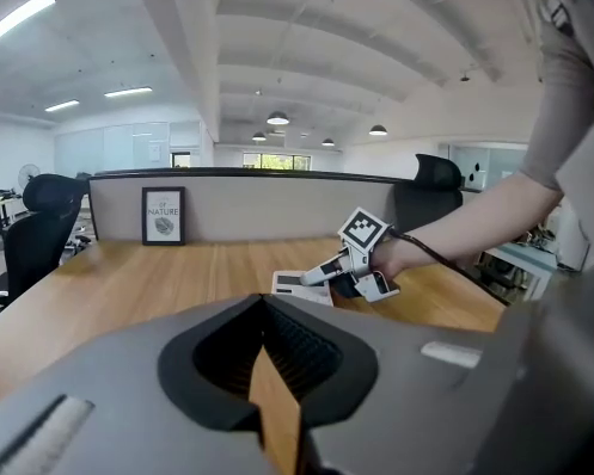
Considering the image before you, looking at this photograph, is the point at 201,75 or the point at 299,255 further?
the point at 201,75

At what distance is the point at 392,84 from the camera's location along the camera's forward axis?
3986 millimetres

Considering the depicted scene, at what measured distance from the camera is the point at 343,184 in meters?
0.76

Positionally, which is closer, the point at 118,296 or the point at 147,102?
the point at 118,296

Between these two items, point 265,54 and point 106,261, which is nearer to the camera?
point 106,261

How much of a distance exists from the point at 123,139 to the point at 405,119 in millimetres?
8954

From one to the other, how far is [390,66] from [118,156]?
773.8 centimetres

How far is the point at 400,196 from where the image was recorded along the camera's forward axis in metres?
0.82

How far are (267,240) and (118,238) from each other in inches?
23.44

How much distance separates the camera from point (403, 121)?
17.010ft

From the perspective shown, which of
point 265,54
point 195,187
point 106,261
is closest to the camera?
point 106,261

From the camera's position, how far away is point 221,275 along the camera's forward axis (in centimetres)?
44.9

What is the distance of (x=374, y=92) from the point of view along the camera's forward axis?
14.339ft

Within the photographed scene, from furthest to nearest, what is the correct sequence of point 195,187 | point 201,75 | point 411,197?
point 201,75, point 411,197, point 195,187

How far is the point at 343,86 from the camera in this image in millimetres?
4209

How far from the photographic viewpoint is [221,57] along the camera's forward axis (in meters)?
2.72

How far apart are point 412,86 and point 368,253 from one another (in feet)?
21.71

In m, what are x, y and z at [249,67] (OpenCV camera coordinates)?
(-1.023, -4.170, 3.158)

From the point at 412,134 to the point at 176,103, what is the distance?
745.9 centimetres

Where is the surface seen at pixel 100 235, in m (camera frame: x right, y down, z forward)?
(-0.758, 0.022, 0.464)

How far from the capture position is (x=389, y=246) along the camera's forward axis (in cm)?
33.7

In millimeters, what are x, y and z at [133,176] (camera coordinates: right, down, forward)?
(-572, -205, 452)

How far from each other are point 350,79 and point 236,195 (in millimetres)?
5626
